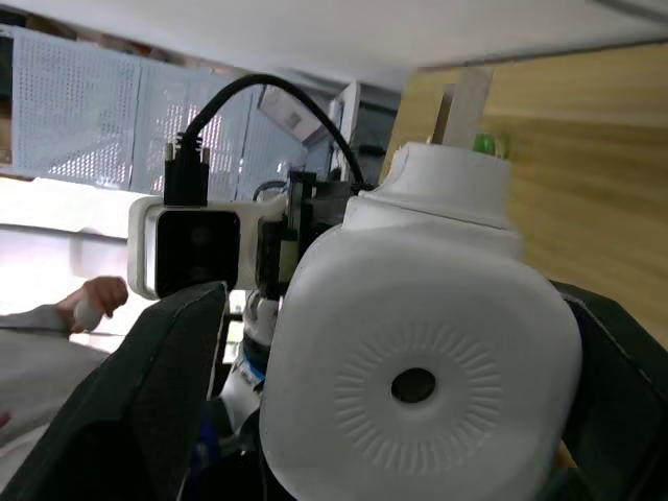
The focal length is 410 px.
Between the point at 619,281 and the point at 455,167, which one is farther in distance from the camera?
the point at 619,281

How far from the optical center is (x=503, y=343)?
7.1 centimetres

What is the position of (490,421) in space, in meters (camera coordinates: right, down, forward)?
(0.029, 0.032, 0.075)

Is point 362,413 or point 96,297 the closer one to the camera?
point 362,413

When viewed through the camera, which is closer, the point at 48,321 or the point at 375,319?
the point at 375,319

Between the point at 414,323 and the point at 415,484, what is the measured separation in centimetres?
3.5

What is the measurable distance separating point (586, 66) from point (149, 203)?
0.366m

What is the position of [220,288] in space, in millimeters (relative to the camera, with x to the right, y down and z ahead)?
(-29, 11, 105)

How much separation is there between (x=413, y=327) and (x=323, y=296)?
1.7 centimetres

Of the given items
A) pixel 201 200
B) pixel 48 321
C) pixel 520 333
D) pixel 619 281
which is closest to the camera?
pixel 520 333

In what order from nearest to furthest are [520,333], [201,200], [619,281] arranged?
[520,333] < [201,200] < [619,281]

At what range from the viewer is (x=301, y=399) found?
8.0 cm

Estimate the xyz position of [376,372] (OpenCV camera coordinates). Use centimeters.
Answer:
(0.8, 2.3, 7.4)

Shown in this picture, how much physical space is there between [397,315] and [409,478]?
3.5 cm

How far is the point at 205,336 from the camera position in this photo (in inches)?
3.41

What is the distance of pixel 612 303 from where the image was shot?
7.8 centimetres

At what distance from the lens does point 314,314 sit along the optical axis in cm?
7.4

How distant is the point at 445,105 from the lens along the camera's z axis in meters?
0.087

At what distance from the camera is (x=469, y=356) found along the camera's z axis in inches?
2.86

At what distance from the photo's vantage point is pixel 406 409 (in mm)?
77

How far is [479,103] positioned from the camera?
0.282 ft

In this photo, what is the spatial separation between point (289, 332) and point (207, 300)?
0.024m
